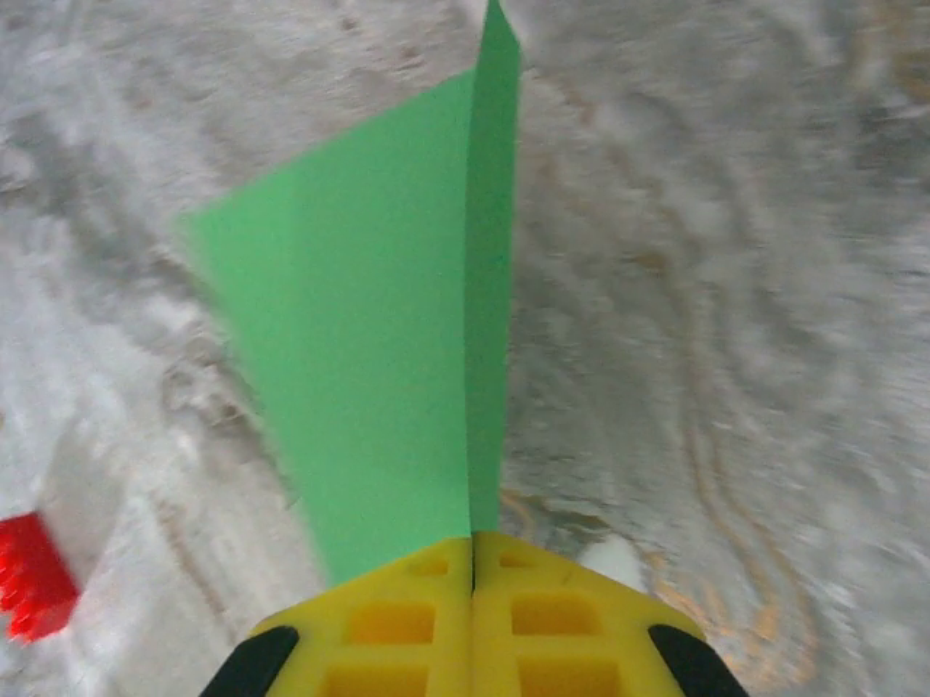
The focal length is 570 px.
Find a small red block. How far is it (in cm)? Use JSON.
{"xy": [29, 574], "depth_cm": 30.6}
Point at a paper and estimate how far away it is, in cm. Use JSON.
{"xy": [391, 363], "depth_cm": 20.6}
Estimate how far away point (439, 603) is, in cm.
6.9
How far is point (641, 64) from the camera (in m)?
0.164
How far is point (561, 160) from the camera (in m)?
0.177
